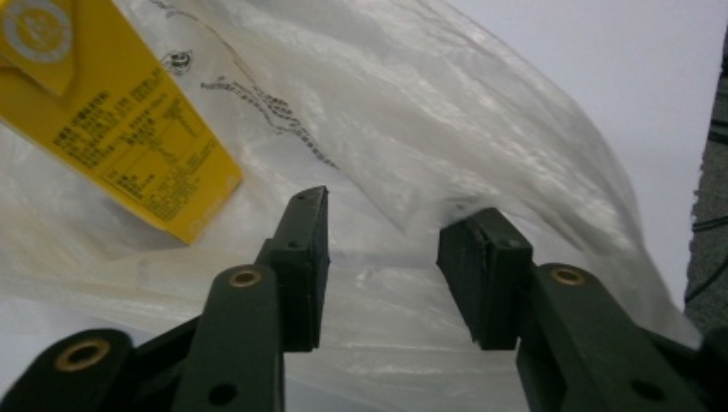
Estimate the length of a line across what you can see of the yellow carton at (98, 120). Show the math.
Real span ≈ 4.0 cm
Edge pixels: (69, 163), (147, 51)
Apparent span = √((147 - 69)² + (163 - 51)²) = 136 px
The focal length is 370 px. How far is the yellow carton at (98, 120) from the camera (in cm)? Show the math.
Depth = focal length · real span / apparent span = 370 · 4.0 / 136 = 10.9 cm
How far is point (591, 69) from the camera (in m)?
0.189
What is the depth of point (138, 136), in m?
0.121
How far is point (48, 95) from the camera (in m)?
0.095
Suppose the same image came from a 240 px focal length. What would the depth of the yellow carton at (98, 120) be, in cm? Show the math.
Depth = focal length · real span / apparent span = 240 · 4.0 / 136 = 7.1 cm
